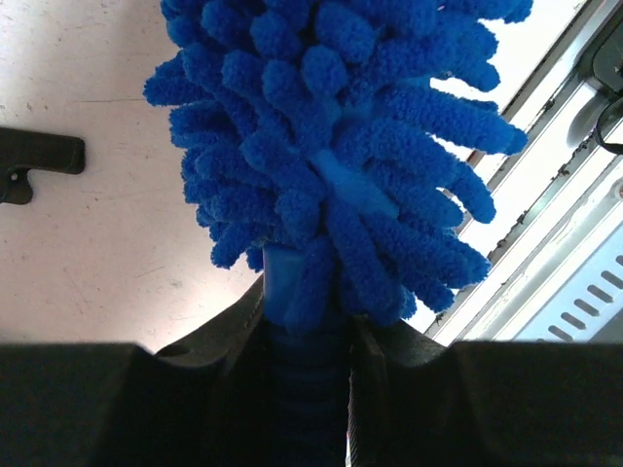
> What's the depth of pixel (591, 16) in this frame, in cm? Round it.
19
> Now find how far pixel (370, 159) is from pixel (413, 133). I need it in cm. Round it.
1
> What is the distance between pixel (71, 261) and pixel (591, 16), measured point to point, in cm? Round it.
32
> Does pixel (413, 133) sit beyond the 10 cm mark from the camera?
Nope.
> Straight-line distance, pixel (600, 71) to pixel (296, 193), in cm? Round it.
19
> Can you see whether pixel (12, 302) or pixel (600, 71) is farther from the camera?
pixel (12, 302)
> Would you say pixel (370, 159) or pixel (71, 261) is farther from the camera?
pixel (71, 261)
